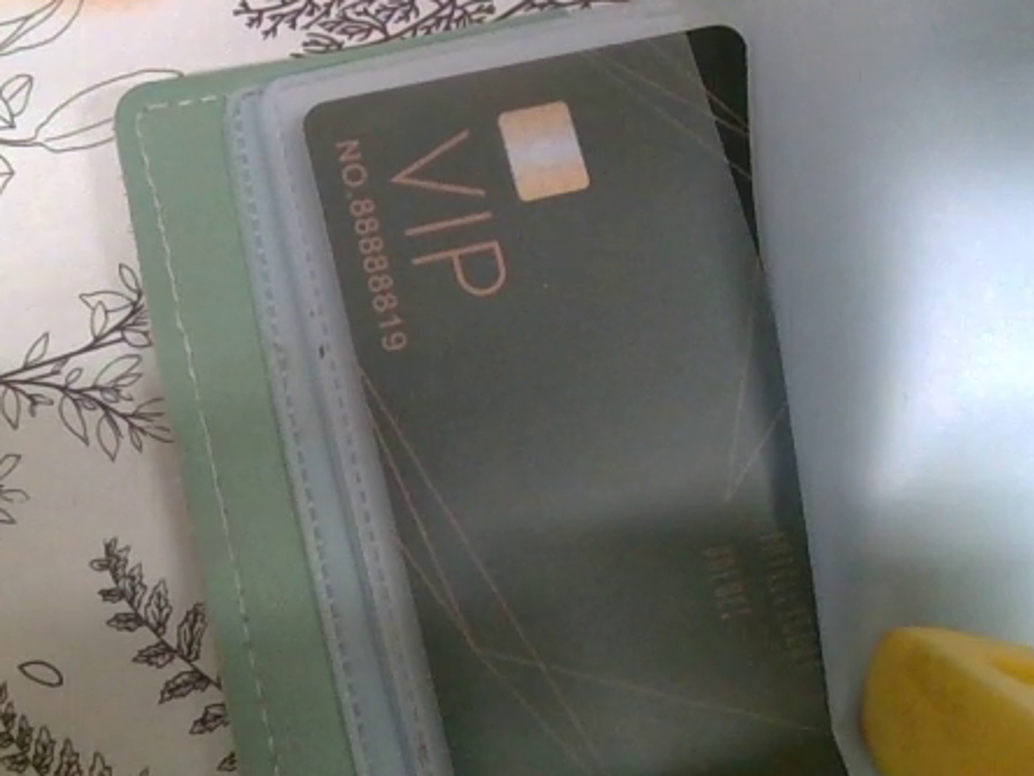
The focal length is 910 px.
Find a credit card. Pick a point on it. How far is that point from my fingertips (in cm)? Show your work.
Where the fingertips would meet: pixel (423, 676), depth ≈ 9.4 cm
Credit card: pixel (541, 224), depth ≈ 10.3 cm
Ahead = object depth - fingertip depth = 10.3 - 9.4 = 0.9 cm
Right of the fingertips ≈ 1.4 cm
Down from the fingertips ≈ -4.8 cm
Straight-line distance = √(ahead² + right² + down²) = √(0.9² + 1.4² + (-4.8)²) = 5.1 cm
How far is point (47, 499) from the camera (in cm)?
10.7
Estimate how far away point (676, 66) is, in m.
0.108
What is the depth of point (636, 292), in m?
0.101
